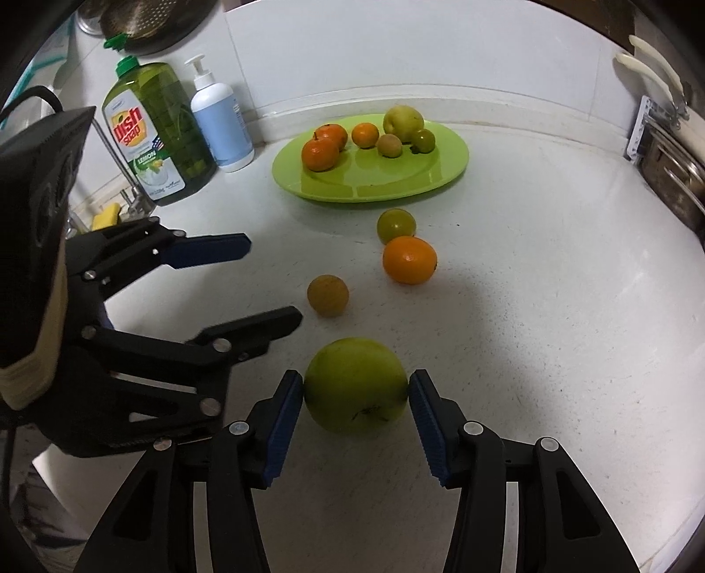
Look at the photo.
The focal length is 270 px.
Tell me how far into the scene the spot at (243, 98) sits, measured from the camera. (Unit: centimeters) 30.5 centimeters
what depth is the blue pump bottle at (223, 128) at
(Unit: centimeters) 26.8 centimeters
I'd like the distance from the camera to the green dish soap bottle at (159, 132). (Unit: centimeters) 22.4 centimeters
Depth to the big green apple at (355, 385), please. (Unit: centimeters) 10.1 centimeters
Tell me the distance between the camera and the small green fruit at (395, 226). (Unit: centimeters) 19.0 centimeters
